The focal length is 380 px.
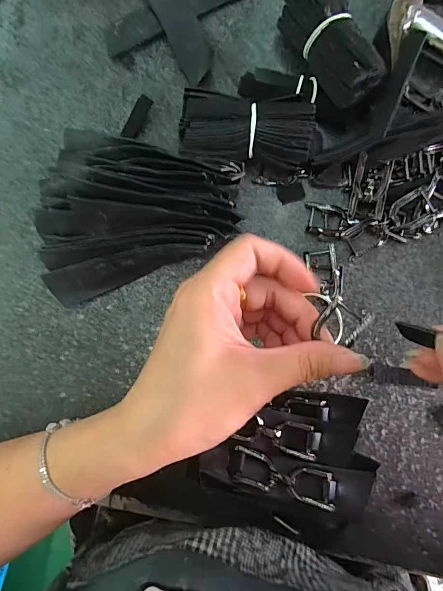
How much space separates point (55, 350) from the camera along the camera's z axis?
0.934ft

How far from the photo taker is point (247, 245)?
19.7cm

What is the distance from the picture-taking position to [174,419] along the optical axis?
17.1 cm

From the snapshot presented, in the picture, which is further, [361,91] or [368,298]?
[368,298]

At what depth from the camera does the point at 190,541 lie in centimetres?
22.6

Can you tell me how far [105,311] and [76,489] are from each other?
0.125m

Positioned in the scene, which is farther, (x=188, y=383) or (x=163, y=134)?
(x=163, y=134)

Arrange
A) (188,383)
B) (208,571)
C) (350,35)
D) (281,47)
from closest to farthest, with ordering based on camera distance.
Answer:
(188,383) → (208,571) → (350,35) → (281,47)

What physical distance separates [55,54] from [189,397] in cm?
28.7

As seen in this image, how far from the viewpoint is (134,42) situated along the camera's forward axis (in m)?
0.292

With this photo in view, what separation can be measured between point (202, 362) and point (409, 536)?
0.706ft

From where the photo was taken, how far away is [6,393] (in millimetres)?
284

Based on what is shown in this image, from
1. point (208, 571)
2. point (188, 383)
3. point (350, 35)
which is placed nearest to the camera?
point (188, 383)

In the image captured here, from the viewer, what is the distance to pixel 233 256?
19.4cm

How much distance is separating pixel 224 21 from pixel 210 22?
0.010 meters

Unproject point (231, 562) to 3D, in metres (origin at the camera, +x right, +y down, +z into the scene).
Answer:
(0.006, 0.155, 0.223)

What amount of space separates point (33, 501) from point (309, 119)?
280mm

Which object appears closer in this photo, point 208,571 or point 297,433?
point 208,571

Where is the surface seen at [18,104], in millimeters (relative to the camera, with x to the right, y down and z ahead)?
(-157, -148, 295)

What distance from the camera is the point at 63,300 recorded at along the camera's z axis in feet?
0.927

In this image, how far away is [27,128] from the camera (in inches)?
11.56

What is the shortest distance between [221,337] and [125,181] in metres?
0.142

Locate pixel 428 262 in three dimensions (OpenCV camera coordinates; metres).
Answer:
(0.150, -0.024, 0.278)
